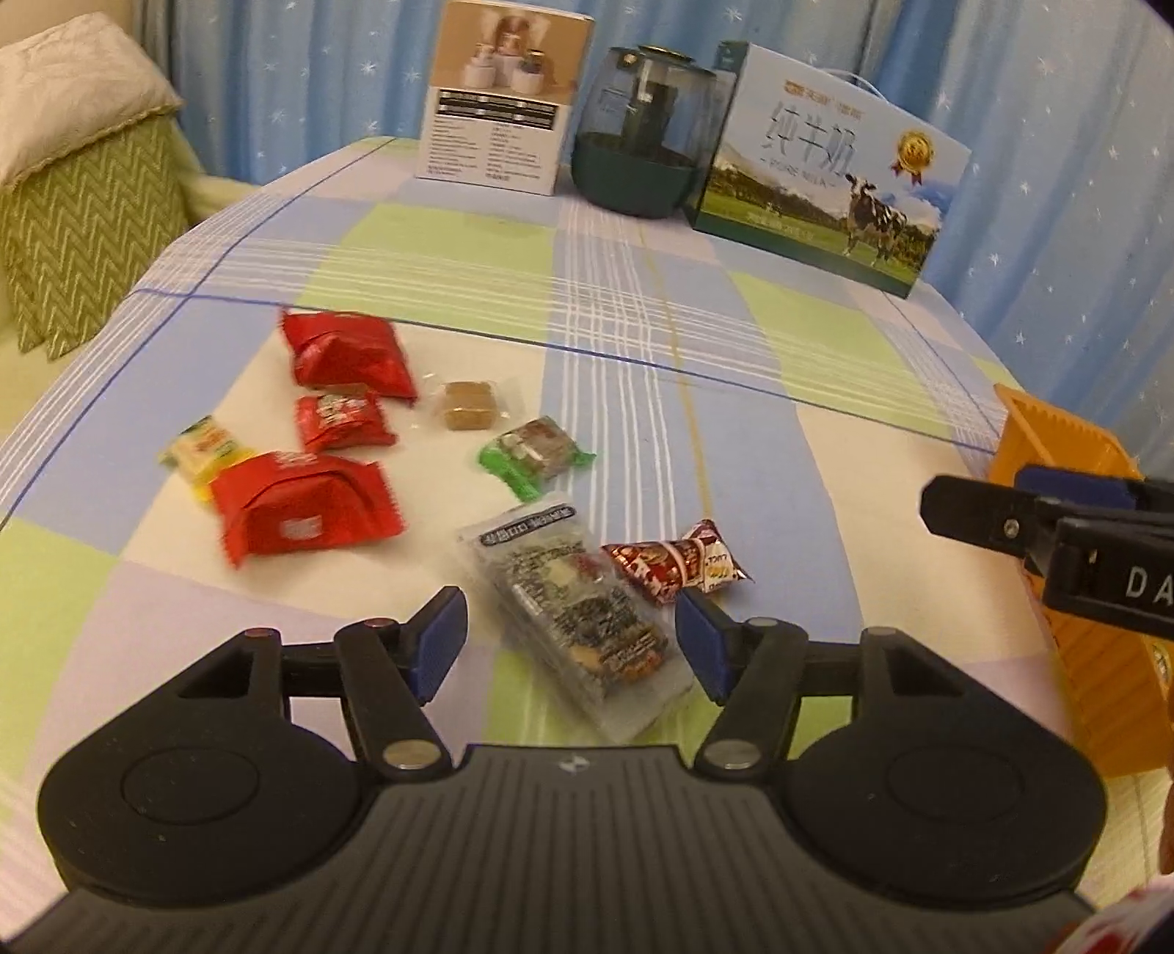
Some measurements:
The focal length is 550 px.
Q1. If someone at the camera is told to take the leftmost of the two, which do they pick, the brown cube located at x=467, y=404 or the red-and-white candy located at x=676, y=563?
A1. the brown cube

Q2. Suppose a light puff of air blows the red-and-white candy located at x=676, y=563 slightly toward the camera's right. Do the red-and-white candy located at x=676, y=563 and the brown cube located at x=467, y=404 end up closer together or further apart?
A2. further apart

